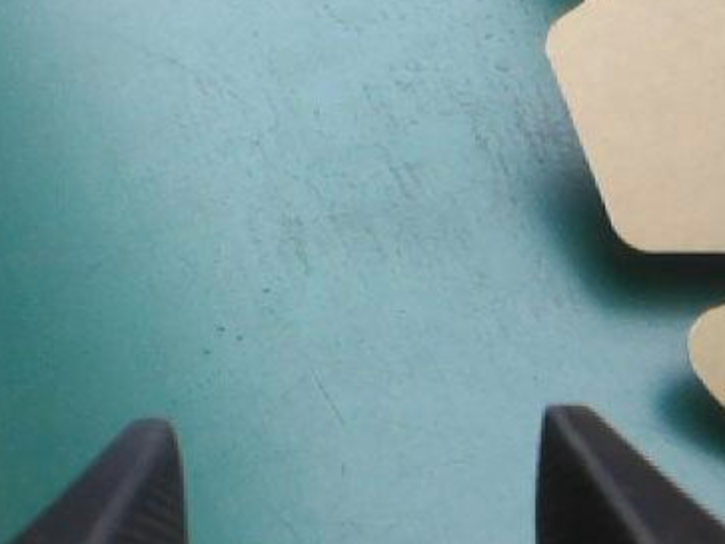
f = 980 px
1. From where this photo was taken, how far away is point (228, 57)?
around 58.0 centimeters
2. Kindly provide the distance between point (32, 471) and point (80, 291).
around 9.4 centimeters
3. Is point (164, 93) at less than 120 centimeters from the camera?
yes
